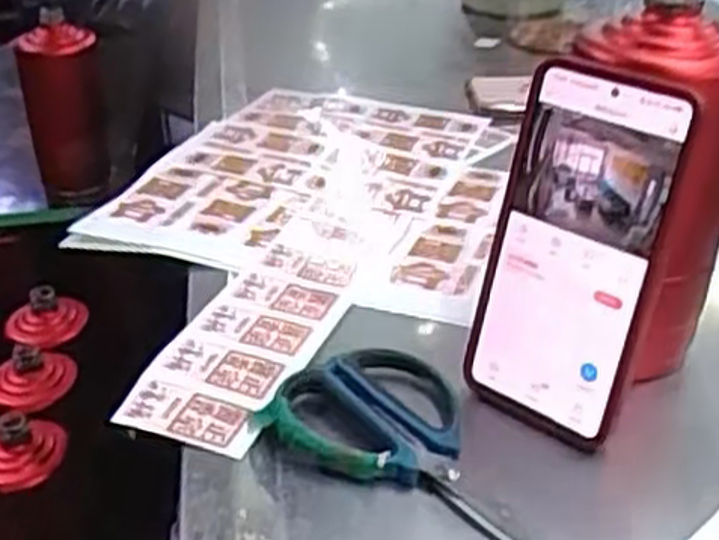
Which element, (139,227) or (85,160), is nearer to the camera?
(139,227)

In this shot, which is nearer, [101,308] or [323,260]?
[323,260]

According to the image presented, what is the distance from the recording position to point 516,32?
1.152 m

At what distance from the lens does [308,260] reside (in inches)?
25.58

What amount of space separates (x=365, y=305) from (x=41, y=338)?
0.476 metres

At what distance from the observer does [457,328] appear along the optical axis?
0.587 metres

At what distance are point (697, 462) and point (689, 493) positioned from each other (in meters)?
0.024

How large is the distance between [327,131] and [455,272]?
227 millimetres

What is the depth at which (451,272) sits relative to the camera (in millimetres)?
642

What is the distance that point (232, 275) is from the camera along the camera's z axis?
0.620 m

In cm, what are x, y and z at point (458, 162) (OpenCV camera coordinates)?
(7.5, -8.2, 80.2)

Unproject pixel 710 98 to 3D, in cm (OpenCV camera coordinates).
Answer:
(15.5, -7.6, 47.4)

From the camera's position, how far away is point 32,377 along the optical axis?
2.928ft

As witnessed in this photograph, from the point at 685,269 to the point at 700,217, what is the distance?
2.9cm

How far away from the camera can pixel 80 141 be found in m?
1.054

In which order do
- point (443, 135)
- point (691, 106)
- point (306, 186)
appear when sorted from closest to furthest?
point (691, 106)
point (306, 186)
point (443, 135)

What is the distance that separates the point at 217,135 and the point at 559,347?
15.49 inches

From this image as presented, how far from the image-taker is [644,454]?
0.510 meters

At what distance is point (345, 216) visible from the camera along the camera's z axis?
70.5 cm

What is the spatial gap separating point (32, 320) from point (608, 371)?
645mm

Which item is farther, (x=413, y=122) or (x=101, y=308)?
(x=101, y=308)

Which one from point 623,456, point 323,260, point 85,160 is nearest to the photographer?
point 623,456

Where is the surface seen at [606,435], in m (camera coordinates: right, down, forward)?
(0.115, 0.077, 0.497)
